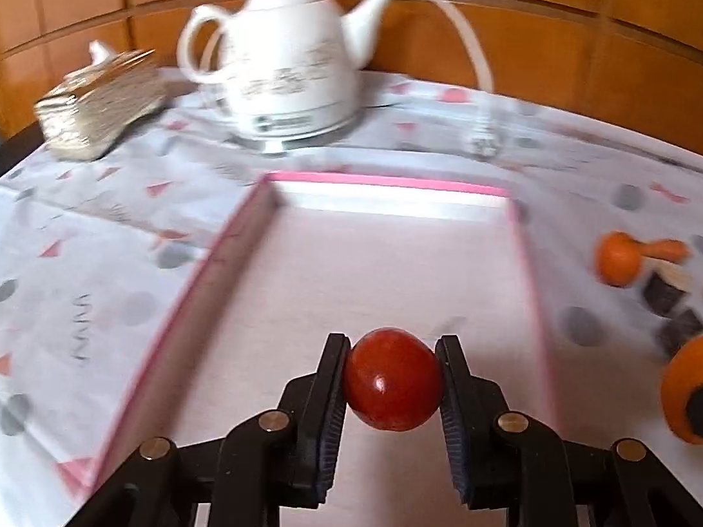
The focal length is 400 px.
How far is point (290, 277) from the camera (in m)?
0.248
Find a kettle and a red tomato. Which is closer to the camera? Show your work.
Kettle: pixel (284, 75), depth ≈ 34.4 cm
Red tomato: pixel (392, 375), depth ≈ 10.0 cm
Compare the depths: 10.0 < 34.4
Closer to the camera: red tomato
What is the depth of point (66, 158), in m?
0.400
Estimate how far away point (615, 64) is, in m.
0.406
